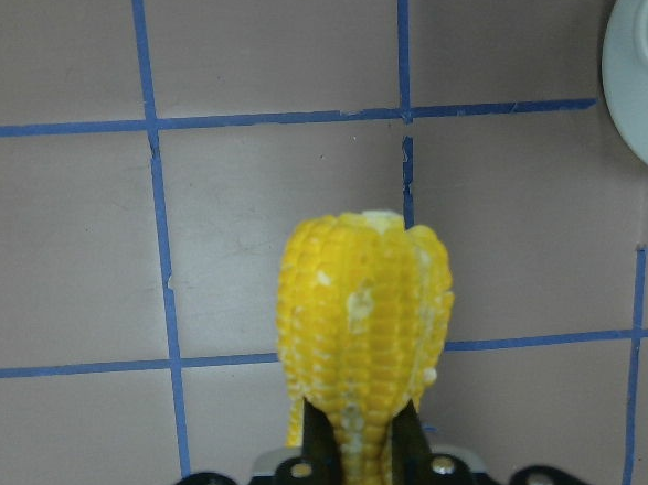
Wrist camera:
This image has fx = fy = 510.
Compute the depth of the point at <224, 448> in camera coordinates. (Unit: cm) roughly 54.2 centimetres
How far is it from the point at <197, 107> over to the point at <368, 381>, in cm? roughly 39.3 centimetres
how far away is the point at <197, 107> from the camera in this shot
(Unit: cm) roughly 47.4 centimetres
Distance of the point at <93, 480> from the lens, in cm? roughly 54.1 centimetres
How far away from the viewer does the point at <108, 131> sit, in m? roughly 0.473 metres
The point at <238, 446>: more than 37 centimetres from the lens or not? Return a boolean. true
